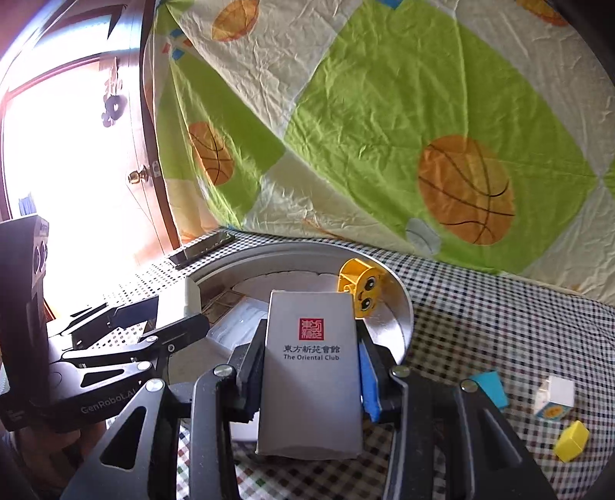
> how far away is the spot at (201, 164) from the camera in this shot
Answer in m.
0.485 m
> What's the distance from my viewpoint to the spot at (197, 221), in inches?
25.6 in
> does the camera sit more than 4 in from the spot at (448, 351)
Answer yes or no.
yes
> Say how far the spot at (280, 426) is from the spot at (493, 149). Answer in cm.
35.7 cm
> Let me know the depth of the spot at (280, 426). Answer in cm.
7.6 cm
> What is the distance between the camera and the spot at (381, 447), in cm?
14.1 cm
